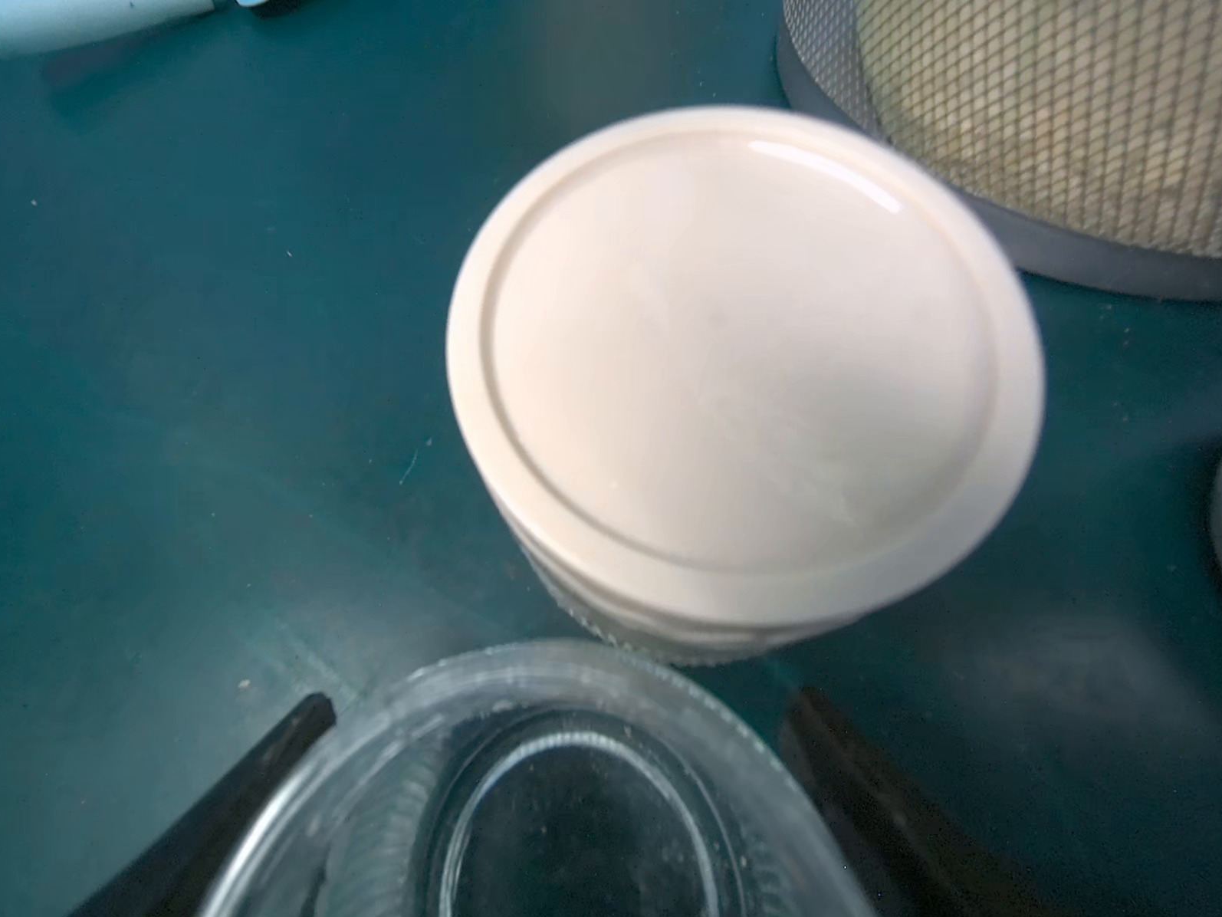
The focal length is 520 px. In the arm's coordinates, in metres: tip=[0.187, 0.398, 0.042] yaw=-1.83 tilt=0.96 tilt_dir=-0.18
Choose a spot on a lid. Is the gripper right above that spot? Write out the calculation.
Lid: at (748, 353)
Spot straight below the gripper: (564, 726)
Gap right in the image ≈ 0.034 m
Gap up in the image ≈ 0.045 m
Image right, in the arm's axes = (cos(yaw), sin(yaw)) = (cos(-1.83), sin(-1.83)) = (-0.256, -0.967)
Image up, in the arm's axes = (-sin(yaw), cos(yaw)) = (0.967, -0.256)
Move = gap right * image right + gap up * image up = 0.034 * (-0.256, -0.967) + 0.045 * (0.967, -0.256) = (0.035, -0.044) m
Goal = tip + move = (0.187, 0.398) + (0.035, -0.044) = (0.222, 0.354) m
Distance to move = sqrt(0.035^2 + (-0.044)^2) = 0.056 m
Lined up (within 0.02 m)? 0.056 >= 0.02, so no
